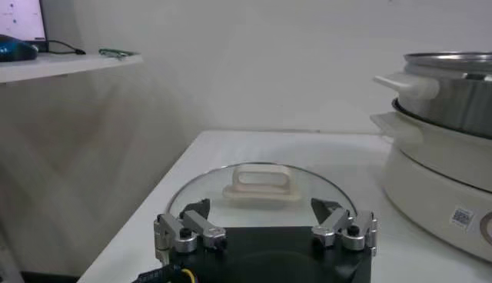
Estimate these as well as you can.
Give the true size of the handle at (413, 87) along its longest axis. Measure in inches. A rough figure will do.
Answer:
3
Depth estimate for the handle at (413, 87), please. Measure in inches. A rough figure will do.
Answer:
12
